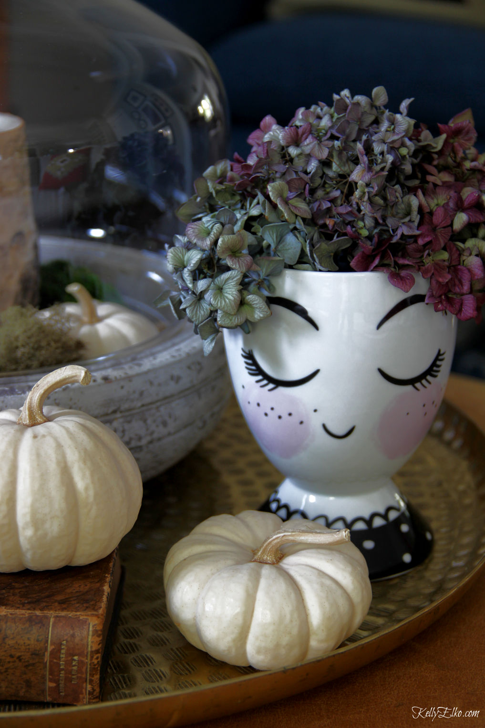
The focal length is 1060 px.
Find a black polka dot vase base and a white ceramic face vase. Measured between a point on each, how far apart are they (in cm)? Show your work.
Black polka dot vase base: at (375, 535), depth ≈ 52.8 cm
White ceramic face vase: at (345, 402), depth ≈ 49.1 cm
Offset across the image ≈ 7.1 cm
Depth offset = 52.8 − 49.1 = 3.7 cm
Distance = √(offset across the image² + depth offset²) = √(7.1² + 3.7²) = 8.0 cm
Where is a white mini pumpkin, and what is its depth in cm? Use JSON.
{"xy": [266, 589], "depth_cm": 43.9}
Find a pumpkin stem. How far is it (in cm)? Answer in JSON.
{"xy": [295, 537], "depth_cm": 45.4}
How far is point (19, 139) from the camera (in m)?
0.56
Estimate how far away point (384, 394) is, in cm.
49.1
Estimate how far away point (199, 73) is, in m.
0.64
